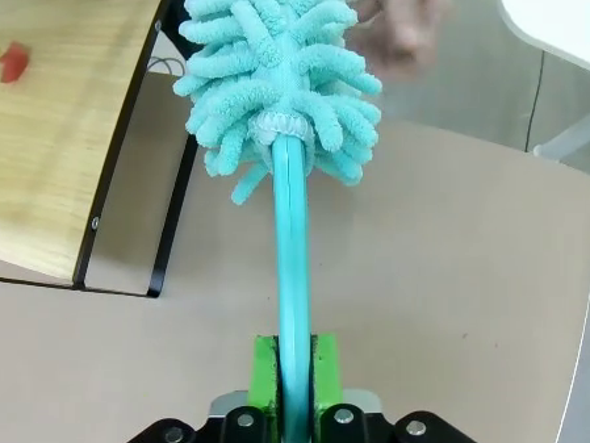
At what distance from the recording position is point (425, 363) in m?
0.389

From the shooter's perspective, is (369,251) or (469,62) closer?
(369,251)

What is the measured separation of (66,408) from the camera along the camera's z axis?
0.378 meters

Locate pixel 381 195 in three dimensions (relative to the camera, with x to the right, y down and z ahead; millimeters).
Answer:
(76, -23, 412)

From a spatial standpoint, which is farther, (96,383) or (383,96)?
(383,96)

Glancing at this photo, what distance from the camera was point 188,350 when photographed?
389 mm

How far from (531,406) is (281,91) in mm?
394

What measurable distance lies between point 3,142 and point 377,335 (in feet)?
1.057

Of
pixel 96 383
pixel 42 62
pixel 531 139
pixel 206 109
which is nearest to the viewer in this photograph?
pixel 206 109

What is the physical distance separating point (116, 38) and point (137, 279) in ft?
0.702

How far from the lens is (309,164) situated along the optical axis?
0.144 meters

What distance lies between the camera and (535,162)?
42.1 centimetres

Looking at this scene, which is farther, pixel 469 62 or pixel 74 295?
pixel 469 62

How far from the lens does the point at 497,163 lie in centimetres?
41.9

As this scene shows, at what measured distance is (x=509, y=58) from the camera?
136.6cm

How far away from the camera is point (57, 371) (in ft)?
1.258

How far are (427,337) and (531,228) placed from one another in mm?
143

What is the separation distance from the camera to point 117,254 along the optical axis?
40.2cm

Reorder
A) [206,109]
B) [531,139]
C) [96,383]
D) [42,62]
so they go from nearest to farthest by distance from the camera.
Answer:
1. [206,109]
2. [42,62]
3. [96,383]
4. [531,139]

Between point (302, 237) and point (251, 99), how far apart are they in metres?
0.043

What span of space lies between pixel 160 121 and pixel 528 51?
139.1 centimetres

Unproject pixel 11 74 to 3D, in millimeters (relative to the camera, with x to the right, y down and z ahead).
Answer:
(-181, -95, 256)

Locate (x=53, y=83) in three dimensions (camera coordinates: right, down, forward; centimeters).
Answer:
(-14.8, -8.6, 25.8)
